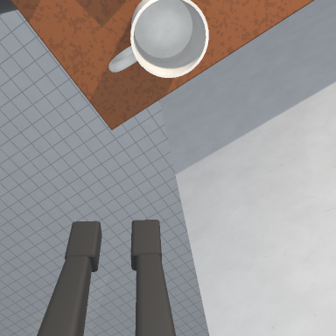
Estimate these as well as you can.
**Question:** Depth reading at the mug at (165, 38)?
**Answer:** approx. 17 inches

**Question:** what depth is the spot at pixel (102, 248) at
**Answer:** approx. 66 inches

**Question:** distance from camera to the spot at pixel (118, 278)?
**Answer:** approx. 70 inches

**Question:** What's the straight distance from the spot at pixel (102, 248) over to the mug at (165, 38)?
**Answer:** approx. 55 inches

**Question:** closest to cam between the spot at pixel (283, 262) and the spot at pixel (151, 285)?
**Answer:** the spot at pixel (151, 285)

